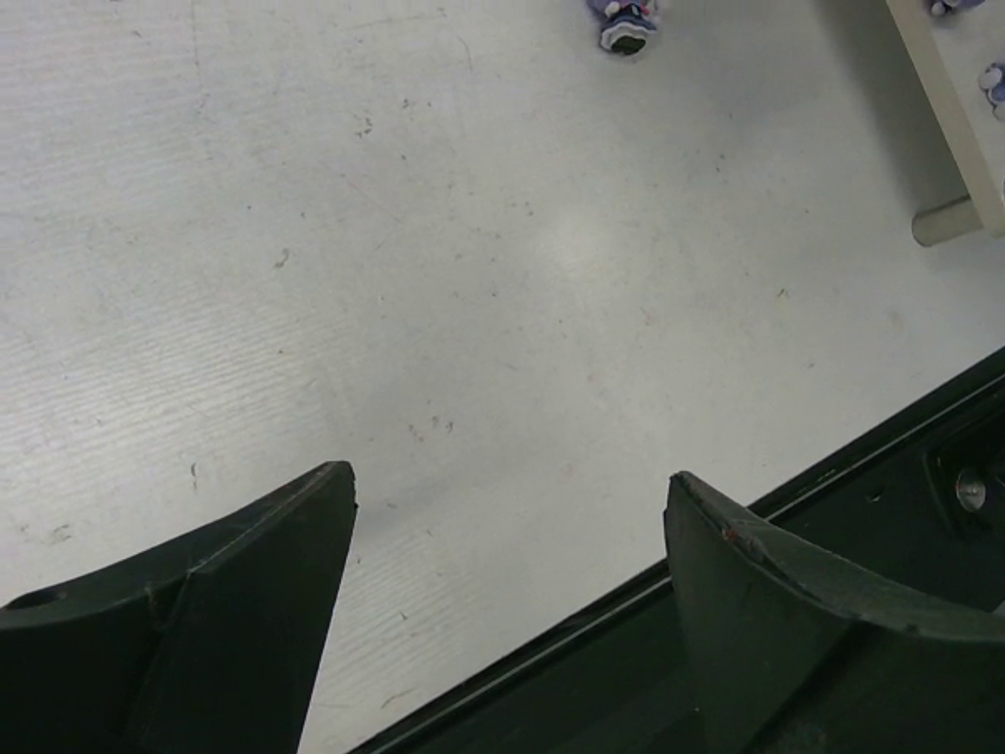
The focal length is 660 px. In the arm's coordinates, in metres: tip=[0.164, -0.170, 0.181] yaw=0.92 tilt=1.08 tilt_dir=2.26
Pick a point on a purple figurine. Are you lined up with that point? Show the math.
Purple figurine: at (626, 25)
Where the gripper would land if lowered vertically: (379, 490)
Gap right in the picture ≈ 0.115 m
Gap up in the picture ≈ 0.252 m
Picture right, in the arm's axes = (cos(yaw), sin(yaw)) = (cos(0.92), sin(0.92)) = (0.606, 0.796)
Picture up, in the arm's axes = (-sin(yaw), cos(yaw)) = (-0.796, 0.606)
Move = gap right × picture right + gap up × picture up = 0.115 × (0.606, 0.796) + 0.252 × (-0.796, 0.606) = (-0.131, 0.244) m
Goal = tip + move = (0.164, -0.170) + (-0.131, 0.244) = (0.033, 0.074) m
Length of the move = √((-0.131)² + 0.244²) = 0.277 m
Lined up (within 0.02 m)? 0.277 ≥ 0.02, so no
